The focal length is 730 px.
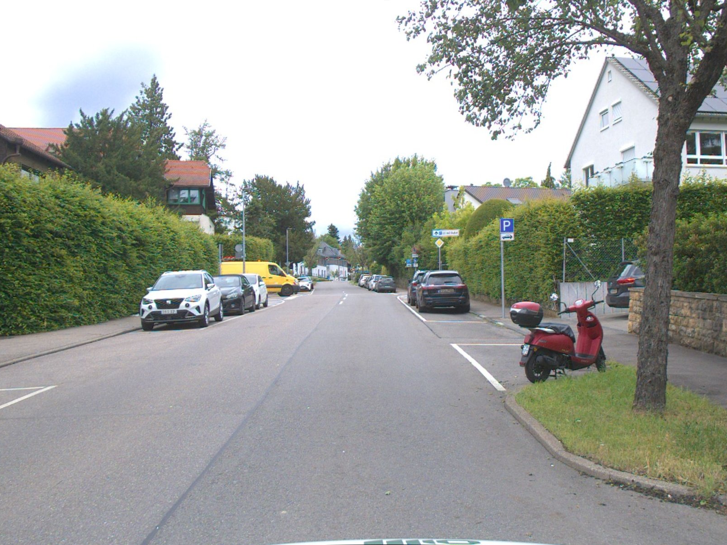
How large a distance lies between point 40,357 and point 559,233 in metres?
14.5

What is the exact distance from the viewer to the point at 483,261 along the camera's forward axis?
33276 millimetres

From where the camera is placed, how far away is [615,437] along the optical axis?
250 inches

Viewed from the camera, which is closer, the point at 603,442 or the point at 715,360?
the point at 603,442

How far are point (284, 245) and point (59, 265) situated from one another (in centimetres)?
5969

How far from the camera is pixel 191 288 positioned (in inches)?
794

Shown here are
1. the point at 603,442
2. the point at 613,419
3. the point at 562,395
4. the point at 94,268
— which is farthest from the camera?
the point at 94,268

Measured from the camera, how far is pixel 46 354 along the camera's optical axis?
14535mm

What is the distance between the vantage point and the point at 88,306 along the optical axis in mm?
21775

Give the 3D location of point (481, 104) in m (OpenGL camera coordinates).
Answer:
(1.61, 2.17, -9.87)

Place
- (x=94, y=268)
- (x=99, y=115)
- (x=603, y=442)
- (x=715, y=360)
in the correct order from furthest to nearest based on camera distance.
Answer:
(x=99, y=115), (x=94, y=268), (x=715, y=360), (x=603, y=442)

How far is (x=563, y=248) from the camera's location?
854 inches

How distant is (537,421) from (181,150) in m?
77.0

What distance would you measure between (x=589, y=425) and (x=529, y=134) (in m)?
4.64

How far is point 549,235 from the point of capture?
21.9 metres

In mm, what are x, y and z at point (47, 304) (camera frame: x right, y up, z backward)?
(-8125, -770, -19151)

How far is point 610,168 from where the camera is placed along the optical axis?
38.2m

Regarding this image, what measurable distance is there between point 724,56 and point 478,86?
3.28 m

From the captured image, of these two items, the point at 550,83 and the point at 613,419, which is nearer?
the point at 613,419

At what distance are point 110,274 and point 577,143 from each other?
31.5m

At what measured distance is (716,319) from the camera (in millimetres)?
11891

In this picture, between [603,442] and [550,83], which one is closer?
[603,442]

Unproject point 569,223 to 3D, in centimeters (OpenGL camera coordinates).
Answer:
(620, 142, -2193)
